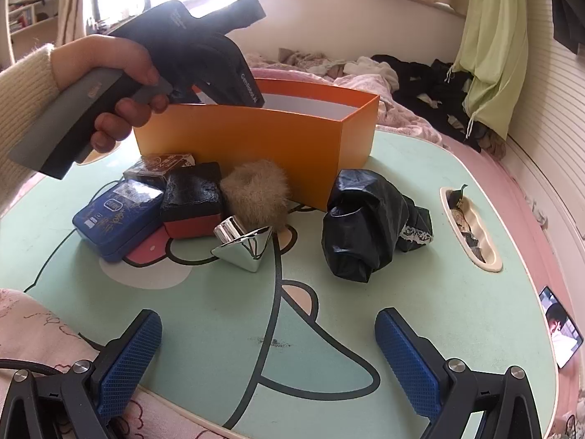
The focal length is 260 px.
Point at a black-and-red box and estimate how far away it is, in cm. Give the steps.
Pixel: (193, 201)
Endpoints: (161, 209), (222, 195)
Size in the image = √((222 - 161)² + (209 - 195)²) = 63 px
Physical size ≈ 3.8 cm
Distance from the camera = focal length · physical size / size in the image = 260 · 3.8 / 63 = 15.7 cm
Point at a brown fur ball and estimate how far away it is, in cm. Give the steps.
Pixel: (255, 193)
Endpoints: (230, 210), (288, 185)
Size in the image = √((288 - 230)² + (210 - 185)²) = 63 px
Physical size ≈ 3.9 cm
Distance from the camera = focal length · physical size / size in the image = 260 · 3.9 / 63 = 16.1 cm
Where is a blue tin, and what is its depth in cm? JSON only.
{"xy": [118, 214], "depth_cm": 15.3}
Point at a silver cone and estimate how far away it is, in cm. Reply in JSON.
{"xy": [245, 242], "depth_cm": 13.1}
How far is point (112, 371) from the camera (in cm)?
6.4
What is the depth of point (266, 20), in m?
1.020
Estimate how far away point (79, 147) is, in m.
0.117
